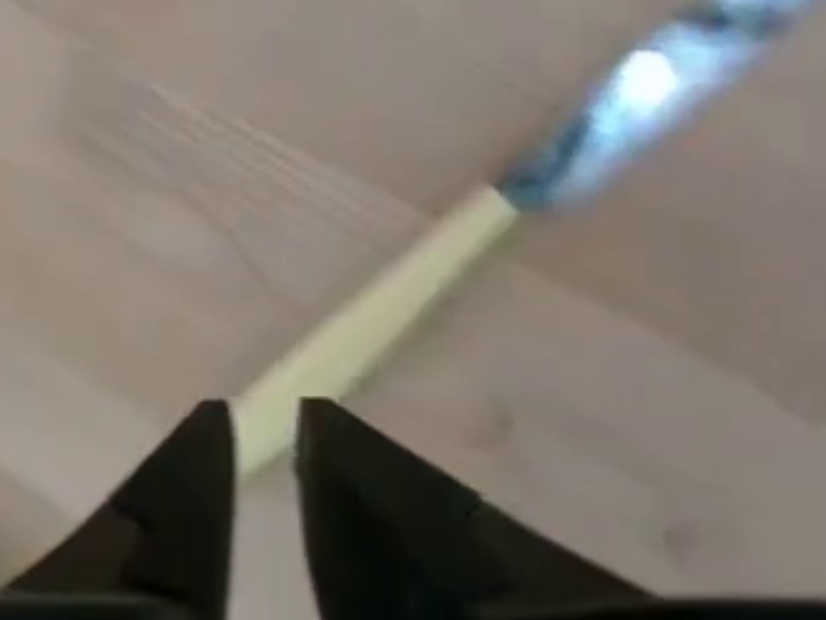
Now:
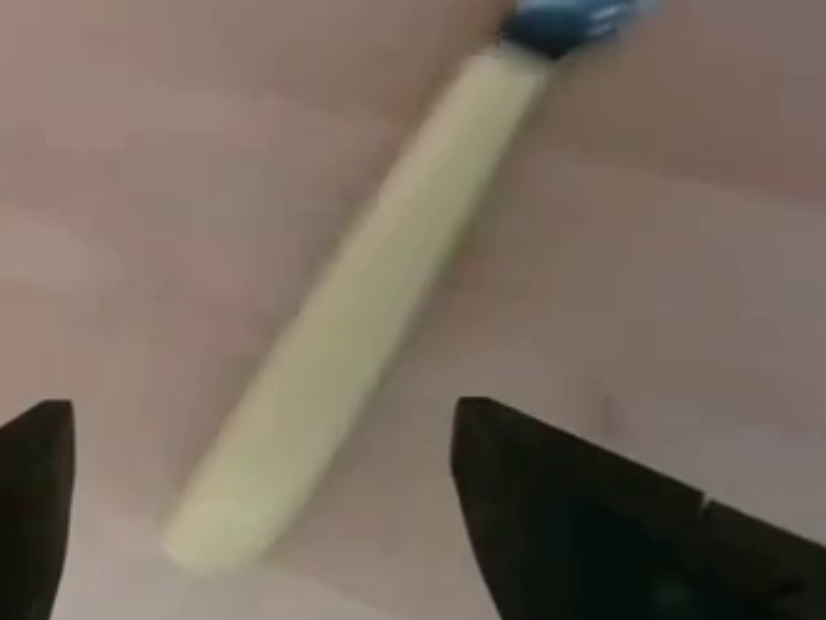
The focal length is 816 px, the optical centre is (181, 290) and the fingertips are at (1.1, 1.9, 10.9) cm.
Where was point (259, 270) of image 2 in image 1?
[308, 278]
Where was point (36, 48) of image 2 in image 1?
[211, 100]
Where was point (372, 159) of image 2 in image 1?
[401, 230]
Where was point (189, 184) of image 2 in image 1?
[281, 212]
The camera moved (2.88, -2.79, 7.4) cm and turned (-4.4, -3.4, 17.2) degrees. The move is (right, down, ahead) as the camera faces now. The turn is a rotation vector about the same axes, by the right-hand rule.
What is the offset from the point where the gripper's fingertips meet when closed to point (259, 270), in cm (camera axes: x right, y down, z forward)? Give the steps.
Match in image 1: (308, 278)
Lens distortion: small
Without the rotation = (308, 278) rotated by (4.4, 3.4, -17.2) degrees = (339, 171)
Parallax in y = 171 - 270 = -99 px
Pixels from centre = 171 - 290 = -119 px
Depth = (focal length · move down - pixels from centre · move ahead) / parallax = (816 · (-2.79) - (-119) · 7.4) / (-99) = (-2276.64 - (-880.6)) / (-99) = -1396.04 / (-99) = 14.1 cm
Right of the camera = (x - centre x) · depth / focal length = (259 - 181) · 14.1 / 816 = 1.3 cm
Down from the camera = (y - centre y) · depth / focal length = (270 - 290) · 14.1 / 816 = -0.3 cm
Offset = (right, down, depth) - fingertips = (1.3, -0.3, 14.1) - (1.1, 1.9, 10.9) = (0.2, -2.2, 3.2) cm
Between the fingers? no
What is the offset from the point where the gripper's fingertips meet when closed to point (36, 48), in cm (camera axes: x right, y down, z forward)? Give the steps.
Match in image 1: (211, 100)
Lens distortion: small
Without the rotation = (211, 100) rotated by (4.4, 3.4, -17.2) degrees = (192, 25)
Parallax in x = 192 - 36 = 156 px
Pixels from centre = 192 - 181 = 11 px
Depth = (focal length · move right - pixels from centre · move ahead) / parallax = (816 · 2.88 - 11 · 7.4) / 156 = (2350.08 - 81.4) / 156 = 2268.68 / 156 = 14.5 cm
Right of the camera = (x - centre x) · depth / focal length = (36 - 181) · 14.5 / 816 = -2.6 cm
Down from the camera = (y - centre y) · depth / focal length = (48 - 290) · 14.5 / 816 = -4.3 cm
Offset = (right, down, depth) - fingertips = (-2.6, -4.3, 14.5) - (1.1, 1.9, 10.9) = (-3.7, -6.2, 3.6) cm
Between the fingers? no
